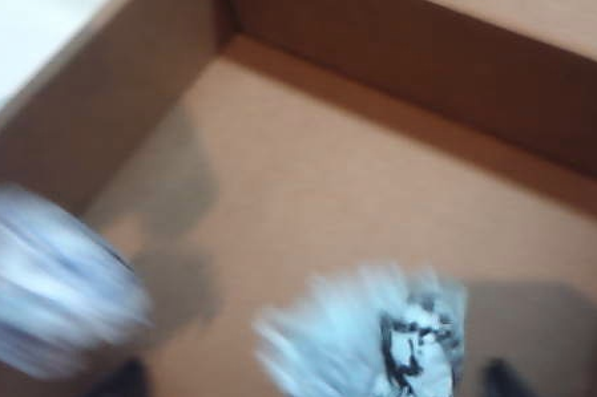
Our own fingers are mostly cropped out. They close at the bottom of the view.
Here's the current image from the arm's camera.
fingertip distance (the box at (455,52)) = 6 inches.
